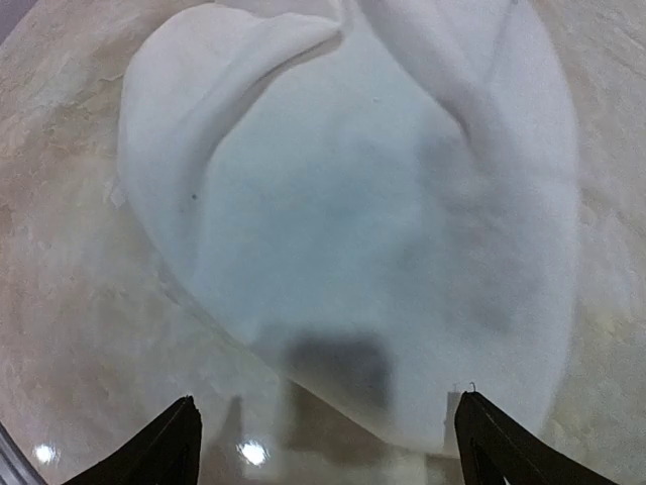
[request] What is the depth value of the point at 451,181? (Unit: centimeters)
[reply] Its depth is about 14.8cm.
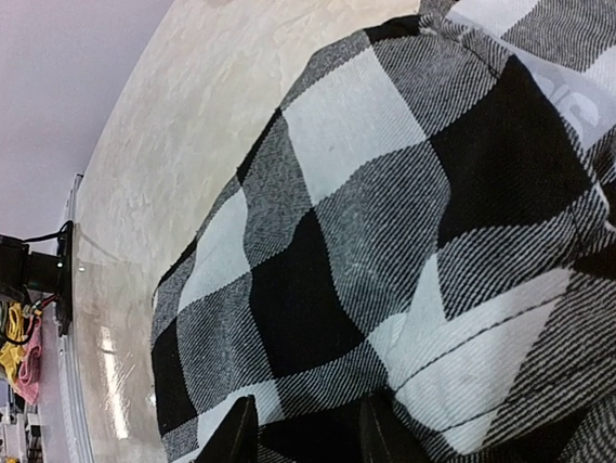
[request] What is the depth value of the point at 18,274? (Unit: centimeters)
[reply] Its depth is about 43.4cm.
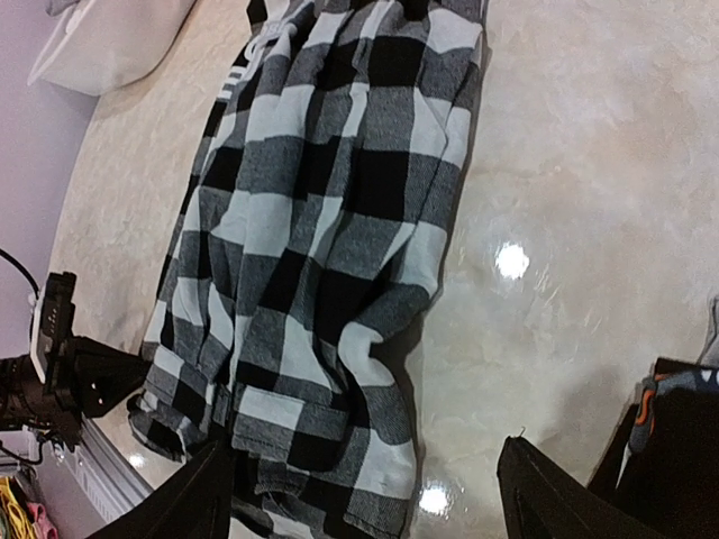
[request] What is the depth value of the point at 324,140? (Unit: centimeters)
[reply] Its depth is about 22.8cm.
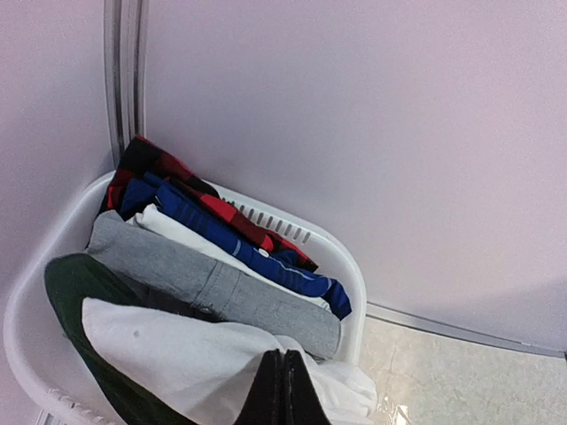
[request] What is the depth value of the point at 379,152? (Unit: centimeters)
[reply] Its depth is about 28.1cm.
